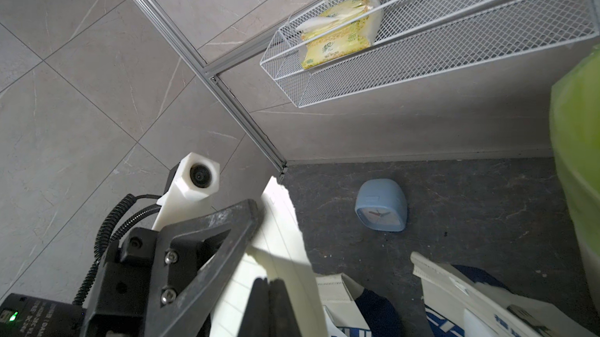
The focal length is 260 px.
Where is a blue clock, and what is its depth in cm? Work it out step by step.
Pixel: (381, 209)
Endpoints: (355, 205), (406, 205)
Size in the image = 406 - 355 = 51 px
Real size ≈ 10.1 cm
Distance from the camera = focal length * real size / size in the image = 260 * 10.1 / 51 = 51.5 cm
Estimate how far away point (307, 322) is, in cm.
7.1
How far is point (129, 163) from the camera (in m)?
0.670
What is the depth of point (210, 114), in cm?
83.2
